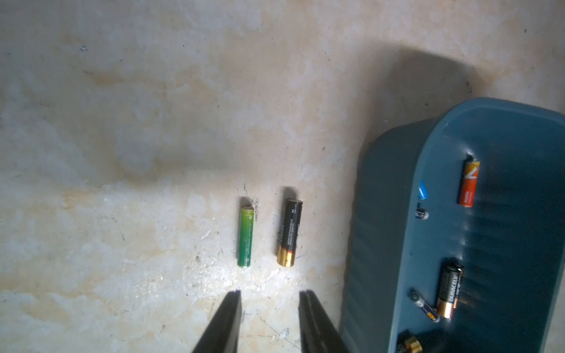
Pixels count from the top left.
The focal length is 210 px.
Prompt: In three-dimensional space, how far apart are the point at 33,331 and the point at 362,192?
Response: It comes to 248 millimetres.

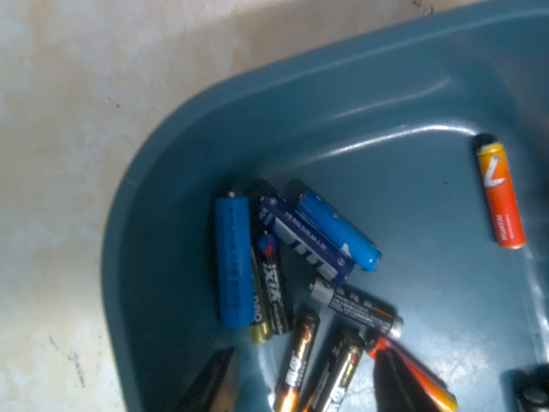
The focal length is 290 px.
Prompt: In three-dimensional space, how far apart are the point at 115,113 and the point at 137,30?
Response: It comes to 39 millimetres.

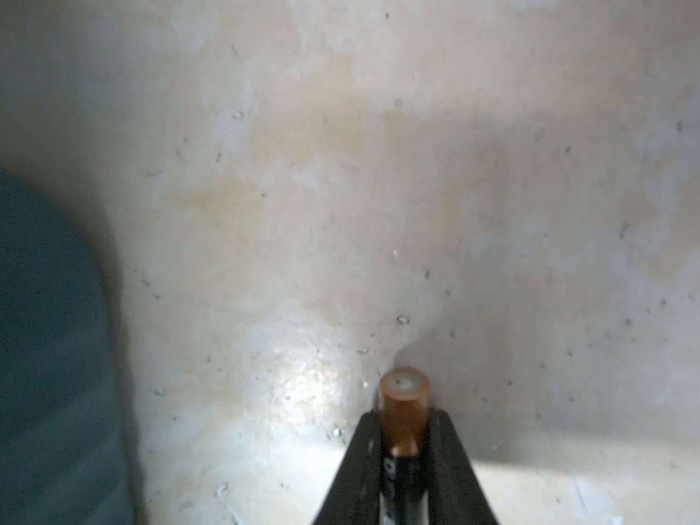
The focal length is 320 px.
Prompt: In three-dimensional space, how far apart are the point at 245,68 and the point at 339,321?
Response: It comes to 68 millimetres.

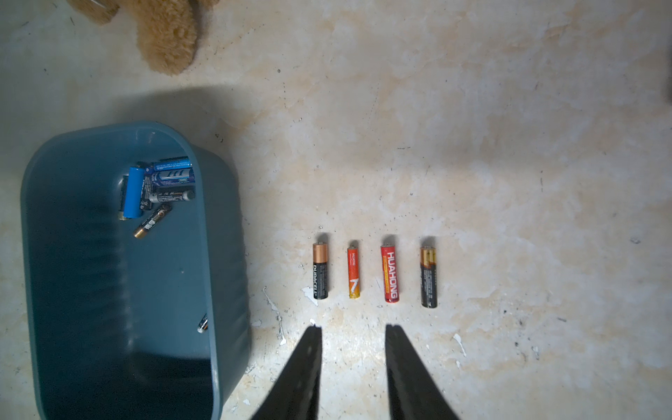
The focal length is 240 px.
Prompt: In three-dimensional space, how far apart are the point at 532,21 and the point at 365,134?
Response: It comes to 173 millimetres.

